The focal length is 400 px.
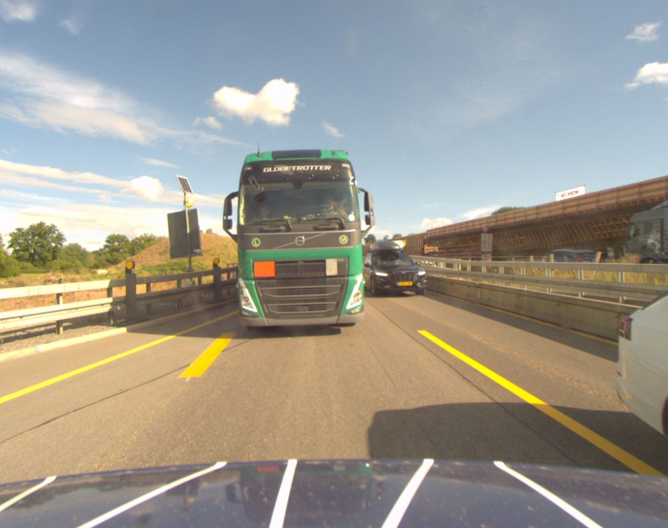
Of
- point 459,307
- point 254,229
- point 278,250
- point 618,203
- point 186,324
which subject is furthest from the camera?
point 618,203

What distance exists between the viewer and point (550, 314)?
345 inches

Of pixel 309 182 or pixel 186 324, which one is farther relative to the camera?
pixel 186 324

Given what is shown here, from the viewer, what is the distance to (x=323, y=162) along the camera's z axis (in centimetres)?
835

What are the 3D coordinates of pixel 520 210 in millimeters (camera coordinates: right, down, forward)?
(18322, -5345, 42445)

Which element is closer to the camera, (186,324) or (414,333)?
(414,333)

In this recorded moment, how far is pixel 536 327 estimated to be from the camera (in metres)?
9.04

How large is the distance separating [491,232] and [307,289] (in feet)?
157

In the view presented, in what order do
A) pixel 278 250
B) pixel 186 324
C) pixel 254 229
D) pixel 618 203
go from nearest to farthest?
1. pixel 278 250
2. pixel 254 229
3. pixel 186 324
4. pixel 618 203

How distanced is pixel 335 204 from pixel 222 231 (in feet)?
9.72

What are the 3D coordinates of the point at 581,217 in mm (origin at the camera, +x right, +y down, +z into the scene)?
(20483, -3921, 36125)

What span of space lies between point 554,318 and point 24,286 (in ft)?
291

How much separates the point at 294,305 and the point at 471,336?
3537 millimetres

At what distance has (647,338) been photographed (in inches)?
124

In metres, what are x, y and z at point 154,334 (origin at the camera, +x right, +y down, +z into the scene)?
(-4.11, 1.60, 8.77)

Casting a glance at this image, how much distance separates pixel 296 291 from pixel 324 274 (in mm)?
841

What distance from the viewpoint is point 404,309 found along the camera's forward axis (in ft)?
38.7

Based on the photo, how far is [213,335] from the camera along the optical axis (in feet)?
28.1

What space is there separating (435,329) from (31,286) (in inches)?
3352

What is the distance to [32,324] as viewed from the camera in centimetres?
701

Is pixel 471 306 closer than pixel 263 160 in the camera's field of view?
No

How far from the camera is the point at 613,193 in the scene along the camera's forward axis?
1233 inches

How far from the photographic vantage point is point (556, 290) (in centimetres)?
1195
